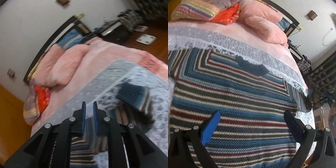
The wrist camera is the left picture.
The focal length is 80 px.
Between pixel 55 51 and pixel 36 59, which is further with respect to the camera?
pixel 36 59

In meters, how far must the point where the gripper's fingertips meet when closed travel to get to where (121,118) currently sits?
0.18

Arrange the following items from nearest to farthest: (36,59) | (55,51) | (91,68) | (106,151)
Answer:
1. (106,151)
2. (91,68)
3. (55,51)
4. (36,59)

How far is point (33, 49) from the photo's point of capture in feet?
4.46

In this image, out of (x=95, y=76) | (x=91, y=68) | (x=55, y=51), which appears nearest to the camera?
(x=95, y=76)

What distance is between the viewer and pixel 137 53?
0.36 meters

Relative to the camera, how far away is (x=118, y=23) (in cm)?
101.0

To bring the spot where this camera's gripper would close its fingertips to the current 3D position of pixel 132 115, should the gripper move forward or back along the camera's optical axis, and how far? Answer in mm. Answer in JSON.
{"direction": "forward", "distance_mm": 85}

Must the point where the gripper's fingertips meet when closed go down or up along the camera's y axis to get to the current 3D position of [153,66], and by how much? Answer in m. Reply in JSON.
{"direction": "up", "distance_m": 0.120}

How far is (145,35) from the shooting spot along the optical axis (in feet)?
2.92

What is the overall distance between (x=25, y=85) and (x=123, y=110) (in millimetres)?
2388

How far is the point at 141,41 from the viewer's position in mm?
919

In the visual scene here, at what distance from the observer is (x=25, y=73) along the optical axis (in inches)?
63.68

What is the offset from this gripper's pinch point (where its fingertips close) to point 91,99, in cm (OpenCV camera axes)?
(2.9, 4.3, 27.4)

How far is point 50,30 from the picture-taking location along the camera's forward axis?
1223 mm

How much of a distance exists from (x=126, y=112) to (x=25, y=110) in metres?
1.14

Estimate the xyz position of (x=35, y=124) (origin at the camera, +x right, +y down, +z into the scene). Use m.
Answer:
(-0.740, 0.600, 0.901)

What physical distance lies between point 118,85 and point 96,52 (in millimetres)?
490

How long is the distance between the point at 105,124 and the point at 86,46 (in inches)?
35.80

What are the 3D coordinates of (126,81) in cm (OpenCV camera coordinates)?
(18.4, -1.3, 31.3)

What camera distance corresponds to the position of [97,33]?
3.679 ft

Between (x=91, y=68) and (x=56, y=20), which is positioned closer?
(x=91, y=68)

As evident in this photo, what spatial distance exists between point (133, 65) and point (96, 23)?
1479 millimetres

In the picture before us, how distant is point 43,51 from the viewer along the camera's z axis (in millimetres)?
1405

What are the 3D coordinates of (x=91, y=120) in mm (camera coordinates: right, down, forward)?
(32, 162, 324)

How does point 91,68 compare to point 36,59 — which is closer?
point 91,68

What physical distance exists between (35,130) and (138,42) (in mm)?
2054
